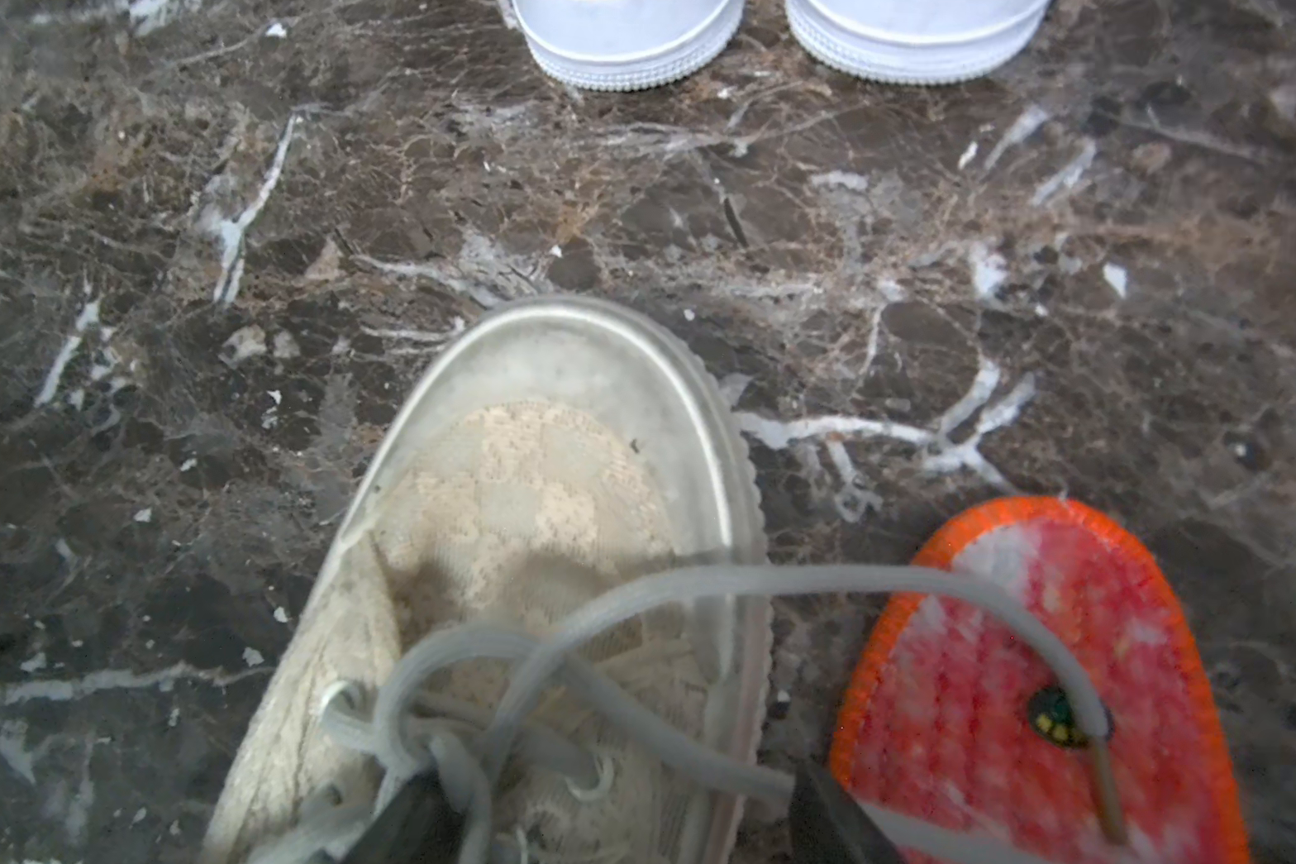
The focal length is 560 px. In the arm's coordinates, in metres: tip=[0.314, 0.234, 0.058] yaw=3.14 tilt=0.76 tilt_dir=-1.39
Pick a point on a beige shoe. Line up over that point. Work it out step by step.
Beige shoe: at (561, 472)
Going straight down, the gripper lands at: (614, 798)
Gap right in the picture ~ -0.012 m
Gap up in the picture ~ 0.056 m
Picture right, in the arm's axes = (cos(yaw), sin(yaw)) = (cos(3.14), sin(3.14)) = (-1.000, 0.002)
Picture up, in the arm's axes = (-sin(yaw), cos(yaw)) = (-0.002, -1.000)
Move = gap right * picture right + gap up * picture up = -0.012 * (-1.000, 0.002) + 0.056 * (-0.002, -1.000) = (0.012, -0.056) m
Goal = tip + move = (0.314, 0.234) + (0.012, -0.056) = (0.326, 0.178) m
Length of the move = sqrt(0.012**2 + (-0.056)**2) = 0.057 m
Lined up to begin with (within 0.02 m)? 0.057 >= 0.02, so no
